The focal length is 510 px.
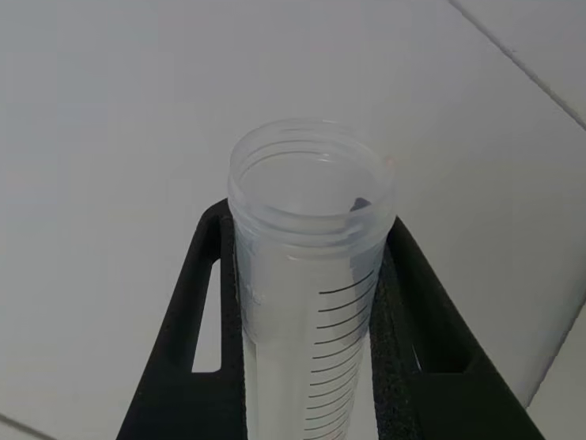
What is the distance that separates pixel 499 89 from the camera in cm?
41.5

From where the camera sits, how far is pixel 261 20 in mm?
351

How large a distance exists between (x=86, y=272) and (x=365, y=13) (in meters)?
0.265

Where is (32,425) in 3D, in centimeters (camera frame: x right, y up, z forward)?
(-16.4, -12.9, 30.5)

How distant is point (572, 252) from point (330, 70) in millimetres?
261

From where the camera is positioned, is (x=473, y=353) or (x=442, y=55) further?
(x=442, y=55)

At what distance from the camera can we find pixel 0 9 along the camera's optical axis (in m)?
0.295

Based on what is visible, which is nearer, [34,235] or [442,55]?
[34,235]

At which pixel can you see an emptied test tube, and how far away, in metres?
(307, 283), 0.104 metres

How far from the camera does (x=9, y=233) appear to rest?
29.4 cm

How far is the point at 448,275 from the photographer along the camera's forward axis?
0.406 meters

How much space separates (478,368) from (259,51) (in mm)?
311

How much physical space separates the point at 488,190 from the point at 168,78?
25.9 centimetres

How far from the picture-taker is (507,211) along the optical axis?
1.388 ft

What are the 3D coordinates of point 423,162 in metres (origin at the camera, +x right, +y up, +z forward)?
(0.098, 0.043, 0.396)

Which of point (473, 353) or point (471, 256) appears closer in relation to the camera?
point (473, 353)

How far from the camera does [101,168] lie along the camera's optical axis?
317mm

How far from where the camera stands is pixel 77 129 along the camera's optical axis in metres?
0.312
